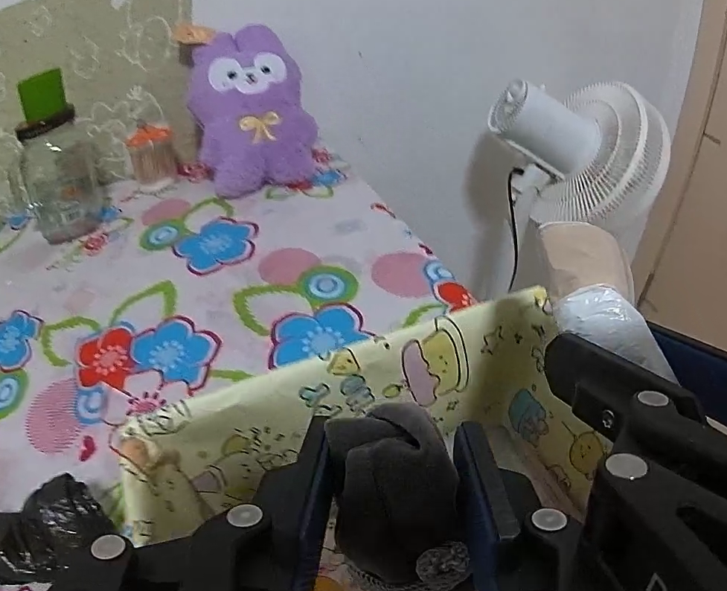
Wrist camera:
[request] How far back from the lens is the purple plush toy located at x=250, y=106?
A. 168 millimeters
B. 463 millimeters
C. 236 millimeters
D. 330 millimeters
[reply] B
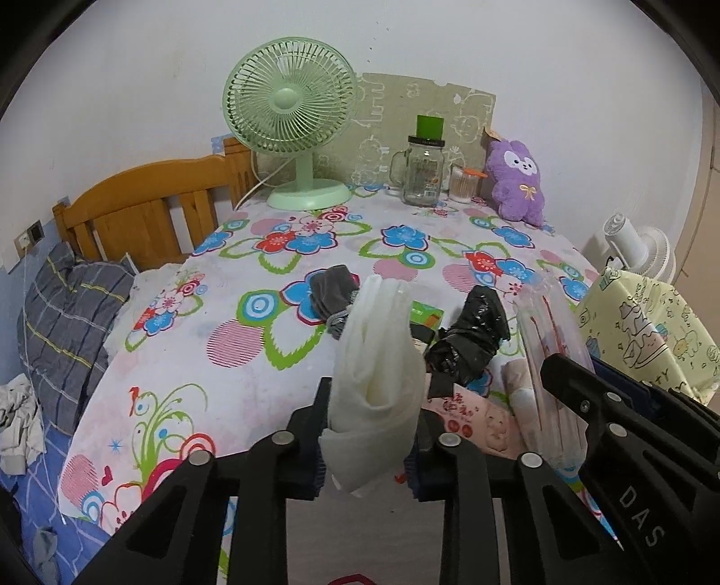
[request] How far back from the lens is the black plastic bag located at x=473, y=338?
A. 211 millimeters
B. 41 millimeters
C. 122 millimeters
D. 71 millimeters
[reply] A
